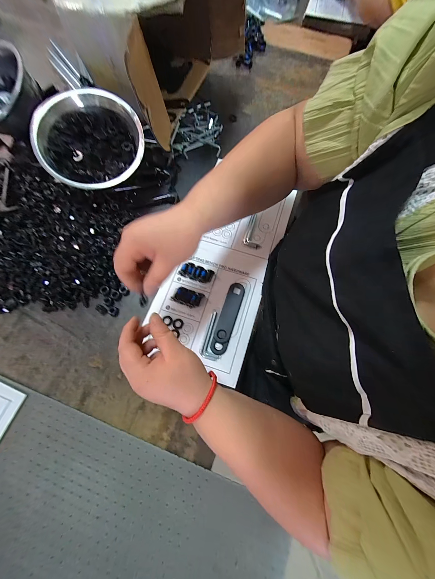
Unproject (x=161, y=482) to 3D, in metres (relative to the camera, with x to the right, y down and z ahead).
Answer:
(-0.085, 0.293, 0.299)

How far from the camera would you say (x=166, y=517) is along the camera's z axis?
0.943 feet

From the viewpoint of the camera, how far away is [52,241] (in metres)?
0.357

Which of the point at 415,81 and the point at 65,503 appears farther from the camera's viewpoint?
the point at 65,503

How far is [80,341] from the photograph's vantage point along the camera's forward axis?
355mm

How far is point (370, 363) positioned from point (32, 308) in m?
0.513

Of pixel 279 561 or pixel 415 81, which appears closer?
pixel 415 81

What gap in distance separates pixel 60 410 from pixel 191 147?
0.588m

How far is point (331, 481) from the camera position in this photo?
200 mm

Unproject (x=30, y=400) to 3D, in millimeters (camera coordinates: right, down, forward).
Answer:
(-306, 182, 322)

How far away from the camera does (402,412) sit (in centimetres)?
14.1

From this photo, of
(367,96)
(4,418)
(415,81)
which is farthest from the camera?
(4,418)

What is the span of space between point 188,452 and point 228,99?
2.567ft

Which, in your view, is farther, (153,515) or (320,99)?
(153,515)

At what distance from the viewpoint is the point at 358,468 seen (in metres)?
0.187

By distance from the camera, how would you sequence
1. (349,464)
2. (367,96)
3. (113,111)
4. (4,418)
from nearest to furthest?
(367,96), (349,464), (4,418), (113,111)

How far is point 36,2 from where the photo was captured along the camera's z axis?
629 millimetres

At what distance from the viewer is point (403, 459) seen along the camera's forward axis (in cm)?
13.7

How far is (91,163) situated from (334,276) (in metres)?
0.467

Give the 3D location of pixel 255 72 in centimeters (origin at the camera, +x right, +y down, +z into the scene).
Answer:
(10.4, -60.2, 54.5)

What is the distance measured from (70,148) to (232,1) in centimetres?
42.6

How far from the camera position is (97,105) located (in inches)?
14.76

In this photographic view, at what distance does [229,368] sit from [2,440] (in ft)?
1.209
